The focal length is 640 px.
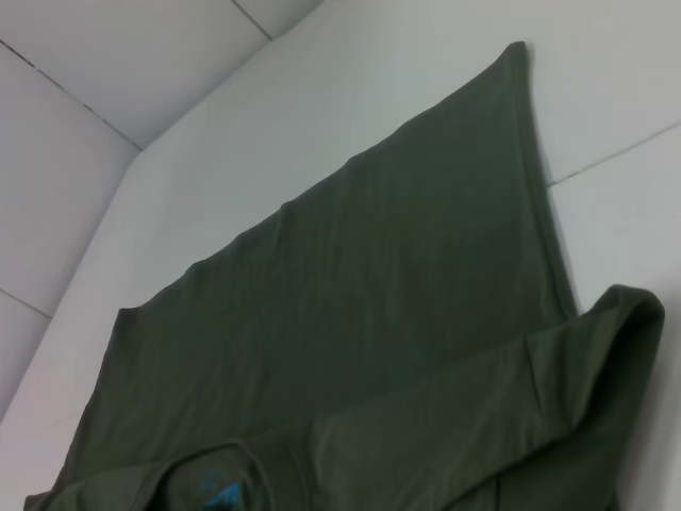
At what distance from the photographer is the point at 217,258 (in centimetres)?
65.5

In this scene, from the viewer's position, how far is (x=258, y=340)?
0.502 meters

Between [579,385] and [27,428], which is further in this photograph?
[27,428]

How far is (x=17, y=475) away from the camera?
713mm

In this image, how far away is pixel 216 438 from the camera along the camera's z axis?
1.523ft

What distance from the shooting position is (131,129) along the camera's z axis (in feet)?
3.913

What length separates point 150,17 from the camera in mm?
991

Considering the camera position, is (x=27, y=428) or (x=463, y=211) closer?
(x=463, y=211)

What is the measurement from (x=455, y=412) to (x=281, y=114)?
53.4cm

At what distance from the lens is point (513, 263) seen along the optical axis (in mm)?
350

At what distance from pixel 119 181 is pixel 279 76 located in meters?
0.457

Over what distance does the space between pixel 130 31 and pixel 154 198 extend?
279mm

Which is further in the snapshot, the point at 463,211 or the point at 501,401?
the point at 463,211

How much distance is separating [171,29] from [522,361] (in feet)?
2.902

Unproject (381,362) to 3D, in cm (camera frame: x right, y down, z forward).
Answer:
(2.1, 6.2, 38.1)

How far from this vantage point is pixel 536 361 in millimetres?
279

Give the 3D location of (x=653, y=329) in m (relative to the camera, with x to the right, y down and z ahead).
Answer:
(0.120, 0.028, 0.254)
